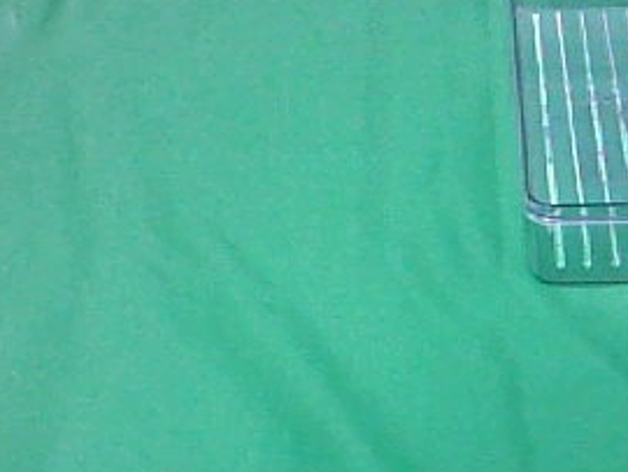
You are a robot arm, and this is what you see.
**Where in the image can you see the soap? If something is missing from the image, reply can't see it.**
can't see it

**What's the z-distance of the point at (261, 349) from the camera? No need to be exact. Write numbers in words.**
Forty-four centimetres.

**Which is nearer to the camera, would you say: the point at (410, 103) or the point at (131, 415)?**
The point at (131, 415).

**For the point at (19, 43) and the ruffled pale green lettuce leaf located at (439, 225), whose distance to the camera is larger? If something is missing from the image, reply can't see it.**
can't see it

